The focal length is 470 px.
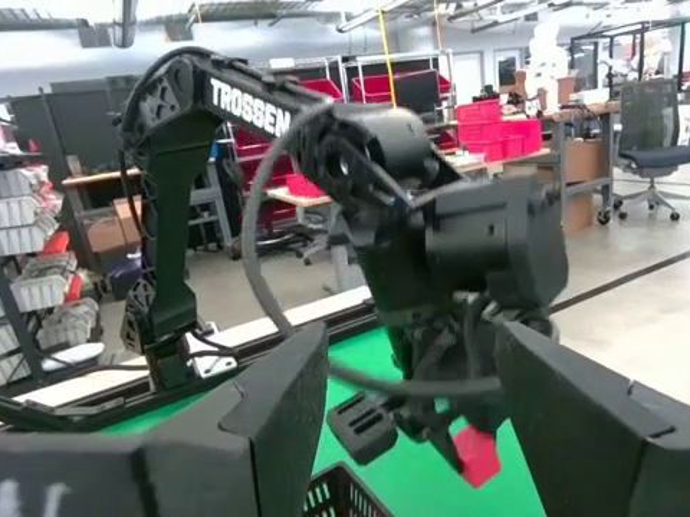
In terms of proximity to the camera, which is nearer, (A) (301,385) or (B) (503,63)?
(A) (301,385)

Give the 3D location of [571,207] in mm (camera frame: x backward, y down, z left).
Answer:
(-3464, -392, -1744)

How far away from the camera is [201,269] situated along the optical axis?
3.811 meters

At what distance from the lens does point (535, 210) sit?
24.0 cm

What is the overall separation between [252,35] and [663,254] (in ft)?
14.336

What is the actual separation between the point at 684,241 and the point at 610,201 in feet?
2.337

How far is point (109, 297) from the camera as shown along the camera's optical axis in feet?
11.415

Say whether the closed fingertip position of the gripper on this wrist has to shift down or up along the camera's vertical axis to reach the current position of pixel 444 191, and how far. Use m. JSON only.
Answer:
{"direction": "up", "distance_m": 0.058}

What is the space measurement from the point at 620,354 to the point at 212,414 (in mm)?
2285

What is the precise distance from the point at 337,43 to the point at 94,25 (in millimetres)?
2441

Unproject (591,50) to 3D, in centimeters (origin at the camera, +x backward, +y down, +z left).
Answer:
(-445.1, -206.2, -244.9)

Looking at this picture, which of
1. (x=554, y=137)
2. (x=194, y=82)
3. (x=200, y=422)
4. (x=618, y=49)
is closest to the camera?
(x=200, y=422)

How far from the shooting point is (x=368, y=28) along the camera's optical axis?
5235 mm

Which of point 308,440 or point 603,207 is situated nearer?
point 308,440

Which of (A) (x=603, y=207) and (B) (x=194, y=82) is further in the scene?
(A) (x=603, y=207)

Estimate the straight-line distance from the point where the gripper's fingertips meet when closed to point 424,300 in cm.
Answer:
17.7

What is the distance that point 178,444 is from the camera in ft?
0.135

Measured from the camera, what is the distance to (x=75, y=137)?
363.1 cm

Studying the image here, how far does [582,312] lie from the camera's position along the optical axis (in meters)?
2.331

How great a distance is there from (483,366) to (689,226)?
3.925 m

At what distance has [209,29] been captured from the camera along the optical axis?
4.852m

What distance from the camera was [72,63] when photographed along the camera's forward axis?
4.675 metres

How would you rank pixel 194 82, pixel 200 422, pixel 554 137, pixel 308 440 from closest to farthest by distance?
pixel 200 422 < pixel 308 440 < pixel 194 82 < pixel 554 137

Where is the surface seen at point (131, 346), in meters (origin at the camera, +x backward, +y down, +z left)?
(-0.611, 0.115, 0.275)

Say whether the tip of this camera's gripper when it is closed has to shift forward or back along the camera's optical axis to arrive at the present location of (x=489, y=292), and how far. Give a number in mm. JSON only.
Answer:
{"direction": "forward", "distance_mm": 144}

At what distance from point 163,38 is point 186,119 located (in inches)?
208.55

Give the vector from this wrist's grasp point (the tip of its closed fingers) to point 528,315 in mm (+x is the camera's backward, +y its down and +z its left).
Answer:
(-131, 11, -81)
